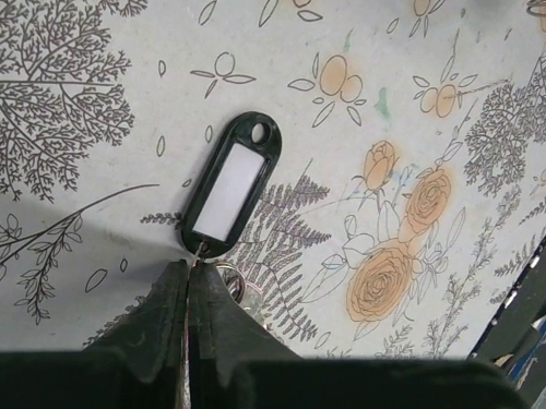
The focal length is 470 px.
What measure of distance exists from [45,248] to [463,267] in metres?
0.205

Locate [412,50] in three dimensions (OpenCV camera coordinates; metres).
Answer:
(0.048, -0.055, 0.177)

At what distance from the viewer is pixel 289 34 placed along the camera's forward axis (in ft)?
0.473

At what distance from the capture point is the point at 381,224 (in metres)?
0.201

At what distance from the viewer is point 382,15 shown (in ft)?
0.536

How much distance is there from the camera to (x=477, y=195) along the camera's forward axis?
0.772 ft

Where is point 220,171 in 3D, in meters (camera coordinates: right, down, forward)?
(-0.017, -0.010, 0.143)

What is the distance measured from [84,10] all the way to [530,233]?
0.260m

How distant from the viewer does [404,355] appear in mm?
249

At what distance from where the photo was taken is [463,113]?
0.679 feet

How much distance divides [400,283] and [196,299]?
0.459 feet

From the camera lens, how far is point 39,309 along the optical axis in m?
0.124

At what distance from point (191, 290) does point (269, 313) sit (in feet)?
0.235

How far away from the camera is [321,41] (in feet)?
0.498

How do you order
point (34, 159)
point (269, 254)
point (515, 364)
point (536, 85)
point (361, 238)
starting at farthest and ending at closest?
point (515, 364), point (536, 85), point (361, 238), point (269, 254), point (34, 159)

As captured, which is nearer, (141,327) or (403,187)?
(141,327)

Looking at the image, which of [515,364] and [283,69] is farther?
[515,364]

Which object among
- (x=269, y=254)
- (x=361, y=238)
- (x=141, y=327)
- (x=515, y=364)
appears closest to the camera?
(x=141, y=327)

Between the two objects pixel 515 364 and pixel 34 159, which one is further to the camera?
pixel 515 364

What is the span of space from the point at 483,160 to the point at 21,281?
0.199 meters

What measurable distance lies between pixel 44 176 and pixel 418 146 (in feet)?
0.472

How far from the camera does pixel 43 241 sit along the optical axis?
0.390ft

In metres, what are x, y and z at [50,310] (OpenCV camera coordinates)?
(-0.064, 0.031, 0.127)
